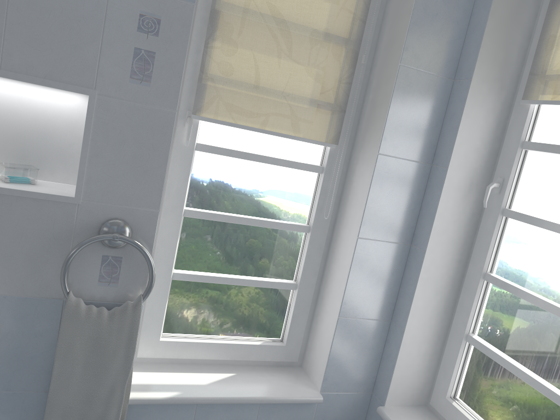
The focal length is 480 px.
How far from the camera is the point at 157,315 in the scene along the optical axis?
189 centimetres

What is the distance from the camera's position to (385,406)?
1.99 m

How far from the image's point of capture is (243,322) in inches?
80.1

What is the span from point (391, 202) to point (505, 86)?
0.60 meters

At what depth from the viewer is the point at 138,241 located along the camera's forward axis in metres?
1.61

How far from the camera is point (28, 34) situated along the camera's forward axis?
4.53 feet

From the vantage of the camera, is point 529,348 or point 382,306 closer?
point 529,348

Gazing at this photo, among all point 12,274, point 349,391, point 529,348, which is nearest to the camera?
point 12,274

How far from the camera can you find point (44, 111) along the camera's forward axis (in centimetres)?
161

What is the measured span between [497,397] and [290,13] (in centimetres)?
157

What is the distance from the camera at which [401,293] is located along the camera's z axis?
6.54 feet

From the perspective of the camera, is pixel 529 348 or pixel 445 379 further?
pixel 445 379

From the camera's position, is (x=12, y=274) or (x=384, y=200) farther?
(x=384, y=200)

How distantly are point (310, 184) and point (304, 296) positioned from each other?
0.49 m

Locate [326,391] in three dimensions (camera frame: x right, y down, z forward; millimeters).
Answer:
(191, 748, 2001)

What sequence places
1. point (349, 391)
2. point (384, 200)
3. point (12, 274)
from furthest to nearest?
point (349, 391) → point (384, 200) → point (12, 274)

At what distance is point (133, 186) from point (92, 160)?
0.15m

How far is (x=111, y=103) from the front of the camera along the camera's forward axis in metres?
1.49

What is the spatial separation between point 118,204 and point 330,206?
828 millimetres

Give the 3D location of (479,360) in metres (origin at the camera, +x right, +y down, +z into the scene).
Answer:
(0.75, 0.57, 1.83)

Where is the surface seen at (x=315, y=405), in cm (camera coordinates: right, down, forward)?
(15, 81, 200)

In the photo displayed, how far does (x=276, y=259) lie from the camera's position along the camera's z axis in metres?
2.02

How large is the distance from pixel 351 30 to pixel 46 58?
1.09 metres
